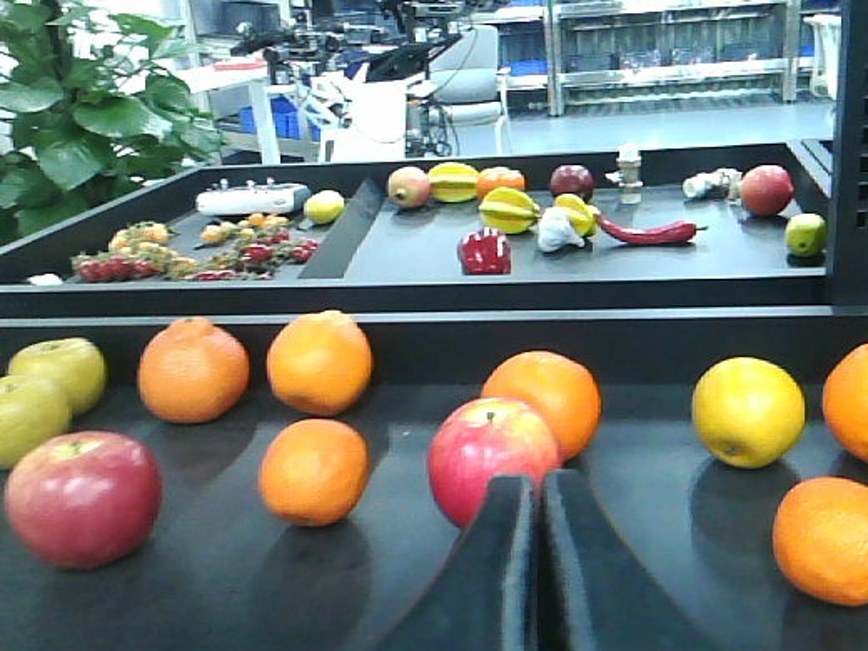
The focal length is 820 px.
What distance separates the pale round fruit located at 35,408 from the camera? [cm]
Around 71.3 cm
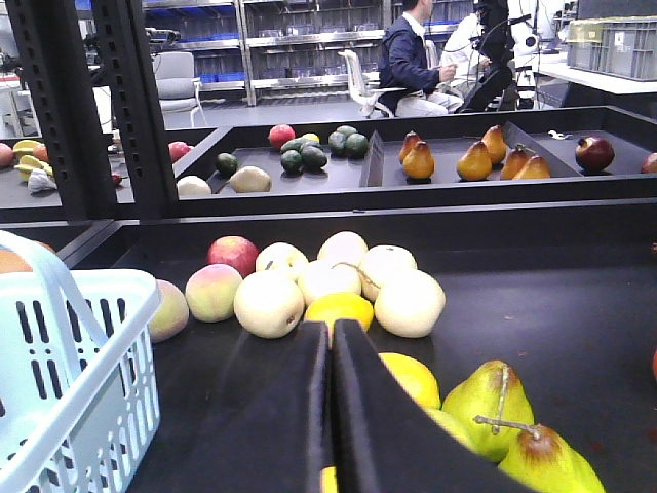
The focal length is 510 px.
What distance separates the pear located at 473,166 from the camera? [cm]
Around 113.4 cm
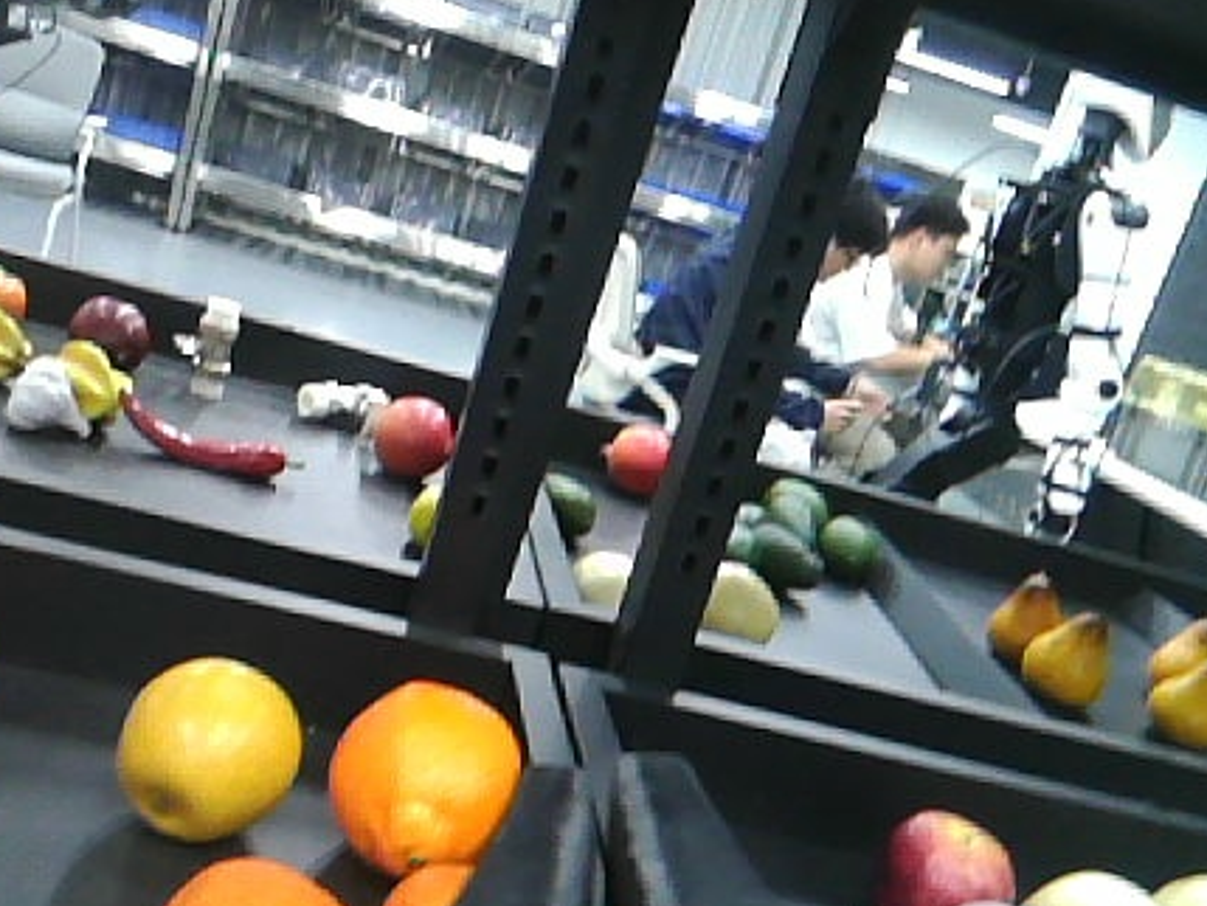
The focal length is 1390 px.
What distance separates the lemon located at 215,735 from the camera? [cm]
Around 63.5 cm
